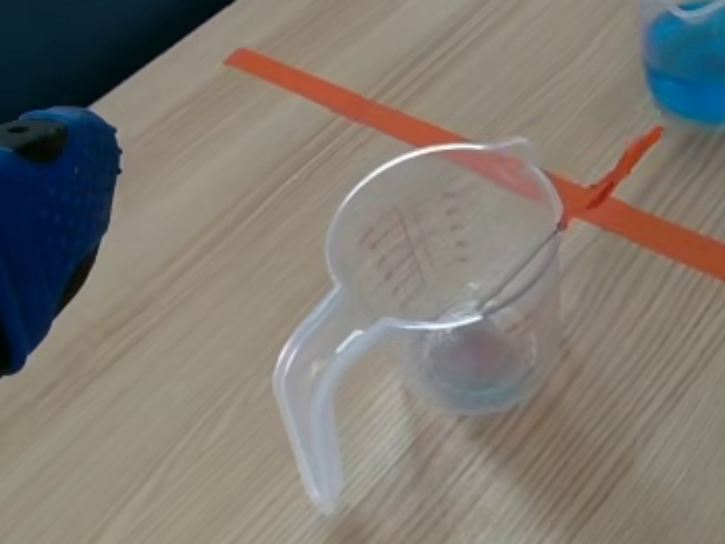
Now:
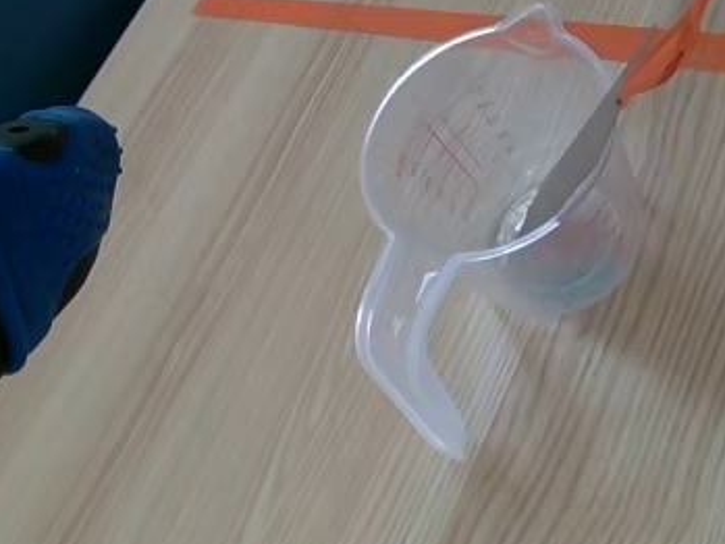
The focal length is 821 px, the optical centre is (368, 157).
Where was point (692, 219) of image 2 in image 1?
[599, 368]
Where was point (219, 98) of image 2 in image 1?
[222, 140]
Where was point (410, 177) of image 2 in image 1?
[369, 249]
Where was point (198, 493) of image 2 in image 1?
[78, 478]
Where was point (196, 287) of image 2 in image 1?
[142, 296]
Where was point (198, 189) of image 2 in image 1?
[175, 212]
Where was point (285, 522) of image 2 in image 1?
[150, 527]
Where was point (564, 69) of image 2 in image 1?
[528, 200]
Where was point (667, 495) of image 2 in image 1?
out of view
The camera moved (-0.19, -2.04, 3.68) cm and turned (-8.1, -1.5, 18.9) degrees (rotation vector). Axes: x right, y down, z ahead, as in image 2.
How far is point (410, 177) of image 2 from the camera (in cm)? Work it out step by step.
Match in image 1: (369, 249)
Lens distortion: small
Corrected for the turn = (369, 249) rotated by (8.1, 1.5, -18.9) degrees = (401, 126)
Disparity in y = 126 - 177 = -51 px
Pixels from centre = 126 - 157 = -31 px
Depth = (focal length · move down - pixels from centre · move ahead) / disparity = (821 · (-2.04) - (-31) · 3.68) / (-51) = (-1674.84 - (-114.08)) / (-51) = -1560.76 / (-51) = 30.6 cm
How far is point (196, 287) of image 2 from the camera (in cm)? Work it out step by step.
Match in image 1: (142, 296)
Lens distortion: small
Corrected for the turn = (142, 296) rotated by (8.1, 1.5, -18.9) degrees = (206, 240)
Disparity in y = 240 - 287 = -47 px
Pixels from centre = 240 - 157 = 83 px
Depth = (focal length · move down - pixels from centre · move ahead) / disparity = (821 · (-2.04) - 83 · 3.68) / (-47) = (-1674.84 - 305.44) / (-47) = -1980.28 / (-47) = 42.1 cm
